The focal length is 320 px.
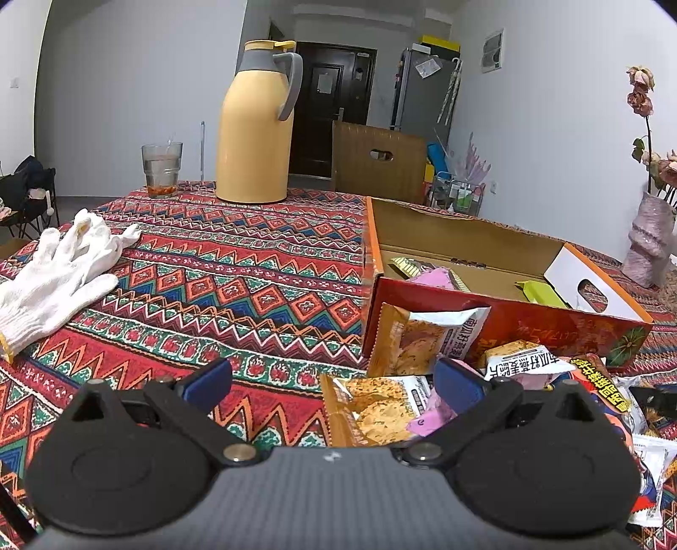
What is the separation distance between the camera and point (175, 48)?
6.421 feet

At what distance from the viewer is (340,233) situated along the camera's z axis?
465 millimetres

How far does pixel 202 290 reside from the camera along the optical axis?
28.6cm

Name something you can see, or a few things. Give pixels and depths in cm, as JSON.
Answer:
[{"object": "cracker pack", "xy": [372, 410], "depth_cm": 17.0}, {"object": "desk", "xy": [237, 270], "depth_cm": 32.7}, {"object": "flask", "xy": [253, 126], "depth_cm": 48.0}]

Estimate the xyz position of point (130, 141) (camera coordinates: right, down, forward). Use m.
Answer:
(-1.966, -1.363, 2.370)

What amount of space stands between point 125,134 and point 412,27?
154.88 inches

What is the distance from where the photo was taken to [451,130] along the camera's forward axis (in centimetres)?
264.1

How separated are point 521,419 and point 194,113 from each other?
296.9cm

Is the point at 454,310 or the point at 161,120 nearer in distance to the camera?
the point at 454,310

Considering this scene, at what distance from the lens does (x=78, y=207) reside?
2.53 m

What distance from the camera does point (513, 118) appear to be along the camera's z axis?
1.51m

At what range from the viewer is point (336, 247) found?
1.362 ft

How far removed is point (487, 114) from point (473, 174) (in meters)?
0.48

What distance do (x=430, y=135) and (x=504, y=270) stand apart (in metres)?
2.78

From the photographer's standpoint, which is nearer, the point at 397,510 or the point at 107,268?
the point at 397,510

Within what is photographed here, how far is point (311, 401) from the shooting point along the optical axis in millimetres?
192

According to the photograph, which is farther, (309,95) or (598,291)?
(309,95)

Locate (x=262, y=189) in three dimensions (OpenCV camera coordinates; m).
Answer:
(-0.127, -0.167, 0.542)
